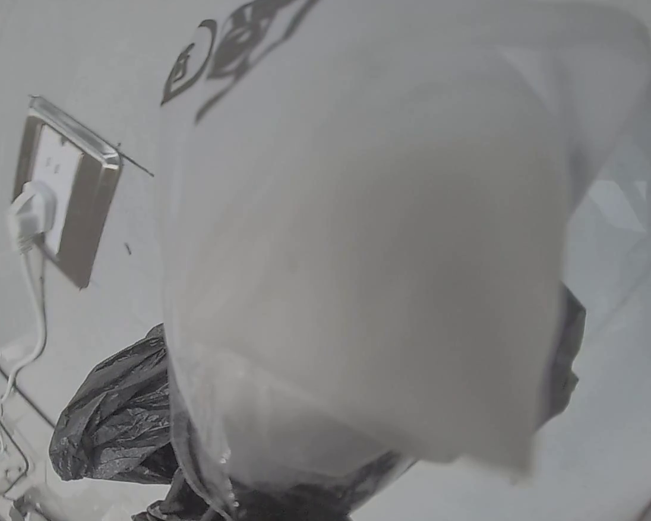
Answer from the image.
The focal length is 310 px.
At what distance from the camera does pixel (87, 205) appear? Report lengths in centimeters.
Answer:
16.9
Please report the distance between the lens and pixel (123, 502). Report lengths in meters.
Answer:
0.286
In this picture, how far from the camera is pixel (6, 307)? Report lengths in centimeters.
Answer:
22.4
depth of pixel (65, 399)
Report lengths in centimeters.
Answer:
24.1
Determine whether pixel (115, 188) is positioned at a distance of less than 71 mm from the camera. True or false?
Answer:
False
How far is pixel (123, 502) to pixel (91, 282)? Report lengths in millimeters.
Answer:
355
